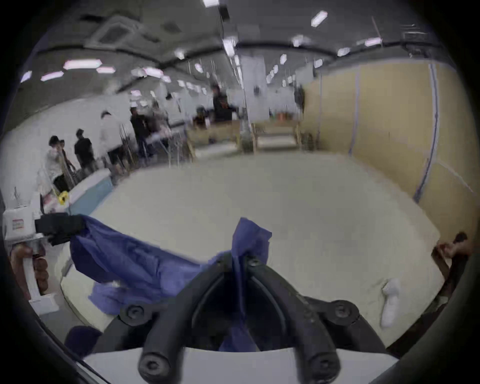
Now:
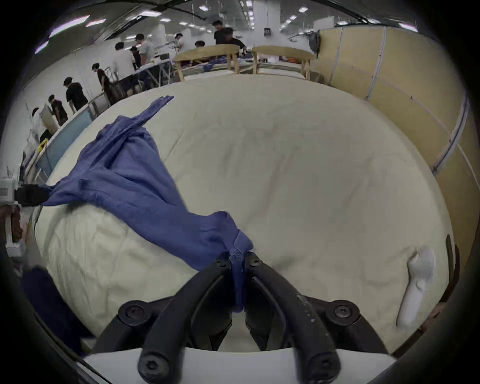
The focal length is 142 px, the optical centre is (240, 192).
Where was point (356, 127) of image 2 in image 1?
[341, 205]
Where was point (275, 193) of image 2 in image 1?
[293, 272]
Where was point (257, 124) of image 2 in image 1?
[275, 226]
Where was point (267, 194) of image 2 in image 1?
[289, 274]
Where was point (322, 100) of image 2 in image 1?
[314, 183]
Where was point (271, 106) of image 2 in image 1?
[280, 205]
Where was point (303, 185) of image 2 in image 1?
[306, 265]
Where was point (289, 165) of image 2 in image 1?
[298, 255]
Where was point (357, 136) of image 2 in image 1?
[340, 214]
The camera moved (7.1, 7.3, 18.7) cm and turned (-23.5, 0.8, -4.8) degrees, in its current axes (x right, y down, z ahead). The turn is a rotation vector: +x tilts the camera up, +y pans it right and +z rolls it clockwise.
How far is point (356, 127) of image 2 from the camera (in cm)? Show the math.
Match in image 1: (341, 205)
Lens distortion: too large to triangulate
Depth ≈ 28.6 cm
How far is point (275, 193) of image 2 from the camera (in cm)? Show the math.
Match in image 1: (293, 272)
Lens distortion: too large to triangulate
Depth ≈ 17.2 cm
